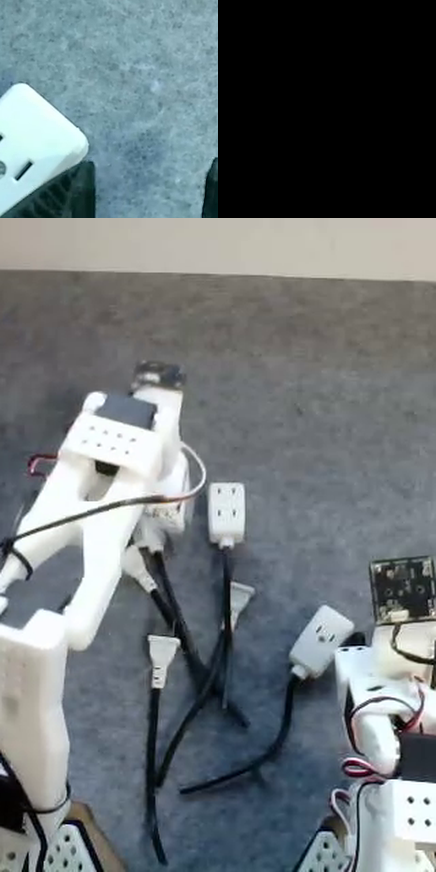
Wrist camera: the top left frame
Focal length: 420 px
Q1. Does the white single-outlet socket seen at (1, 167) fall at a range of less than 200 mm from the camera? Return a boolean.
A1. true

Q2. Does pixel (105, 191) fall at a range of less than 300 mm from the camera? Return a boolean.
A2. true

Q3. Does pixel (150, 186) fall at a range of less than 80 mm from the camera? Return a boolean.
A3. false

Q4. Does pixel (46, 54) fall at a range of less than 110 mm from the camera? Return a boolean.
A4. false

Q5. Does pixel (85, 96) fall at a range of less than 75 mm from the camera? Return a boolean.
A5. false

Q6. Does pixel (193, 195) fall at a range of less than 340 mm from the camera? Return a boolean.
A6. true

